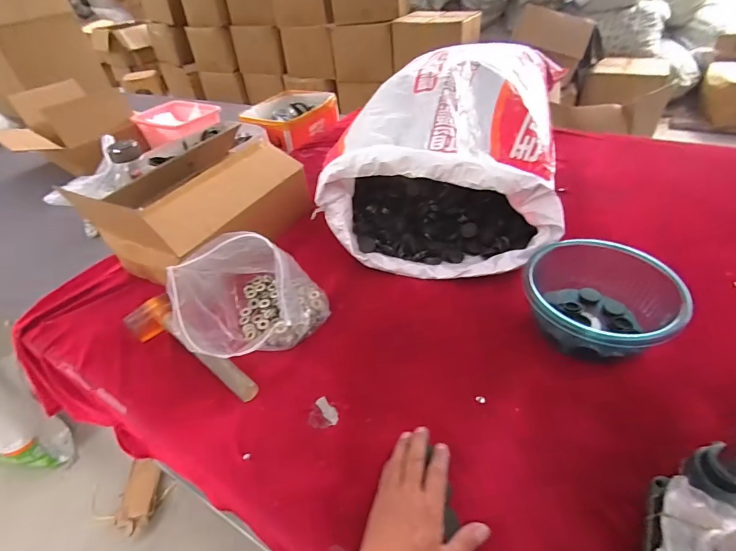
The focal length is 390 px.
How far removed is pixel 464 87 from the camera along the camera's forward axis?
85.8cm

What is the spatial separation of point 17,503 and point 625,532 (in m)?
1.595

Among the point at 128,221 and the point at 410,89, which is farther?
the point at 410,89

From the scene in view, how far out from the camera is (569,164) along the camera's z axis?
1029 millimetres

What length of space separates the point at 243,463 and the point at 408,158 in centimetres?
52.5

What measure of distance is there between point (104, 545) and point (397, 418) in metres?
1.104

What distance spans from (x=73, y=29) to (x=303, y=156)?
60.39 inches

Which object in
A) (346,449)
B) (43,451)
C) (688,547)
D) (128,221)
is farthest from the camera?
(43,451)

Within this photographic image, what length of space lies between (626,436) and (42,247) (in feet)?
4.176

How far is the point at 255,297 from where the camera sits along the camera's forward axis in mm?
734

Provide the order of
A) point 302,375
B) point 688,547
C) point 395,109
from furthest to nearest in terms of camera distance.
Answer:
point 395,109, point 302,375, point 688,547

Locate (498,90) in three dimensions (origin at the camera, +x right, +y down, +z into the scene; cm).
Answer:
(29.4, -41.8, 88.3)

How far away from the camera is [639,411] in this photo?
50.0 cm

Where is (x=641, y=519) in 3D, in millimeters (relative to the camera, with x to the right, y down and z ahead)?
(296, 264, 424)

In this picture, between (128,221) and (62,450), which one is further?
(62,450)

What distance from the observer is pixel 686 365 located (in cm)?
55.2

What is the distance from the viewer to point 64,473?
49.51 inches

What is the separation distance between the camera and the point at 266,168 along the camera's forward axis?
851 millimetres

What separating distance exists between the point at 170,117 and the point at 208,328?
40.85 inches

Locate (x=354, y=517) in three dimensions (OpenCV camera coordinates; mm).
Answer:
(-15, 278, 448)

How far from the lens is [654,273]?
0.585 m

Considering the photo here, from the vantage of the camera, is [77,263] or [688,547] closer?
[688,547]

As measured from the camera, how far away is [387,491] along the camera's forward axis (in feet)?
1.427
